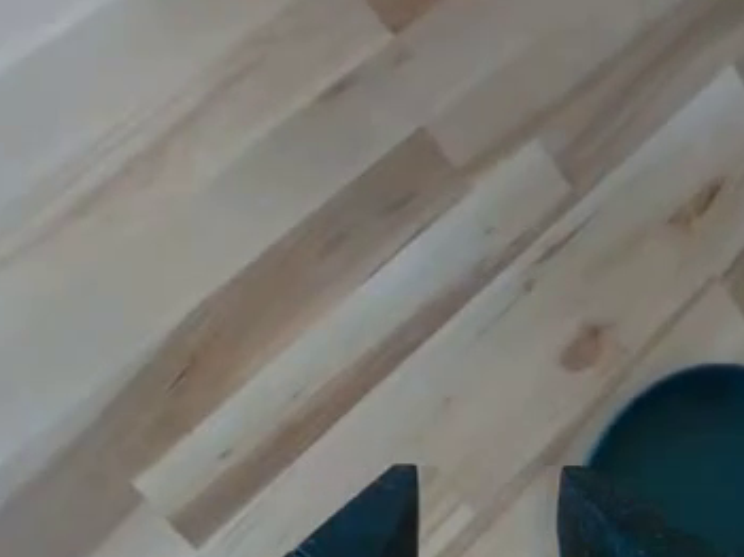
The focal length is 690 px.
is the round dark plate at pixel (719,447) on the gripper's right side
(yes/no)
yes
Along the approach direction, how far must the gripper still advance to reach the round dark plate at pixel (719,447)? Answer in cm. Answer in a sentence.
The axial distance from the jaws to the round dark plate at pixel (719,447) is 27.9 cm.
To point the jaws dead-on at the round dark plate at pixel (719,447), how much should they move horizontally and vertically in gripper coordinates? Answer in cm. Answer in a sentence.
To line the gripper up with the round dark plate at pixel (719,447) in its own frame, it should move 16.1 cm to the right and 12.5 cm down.
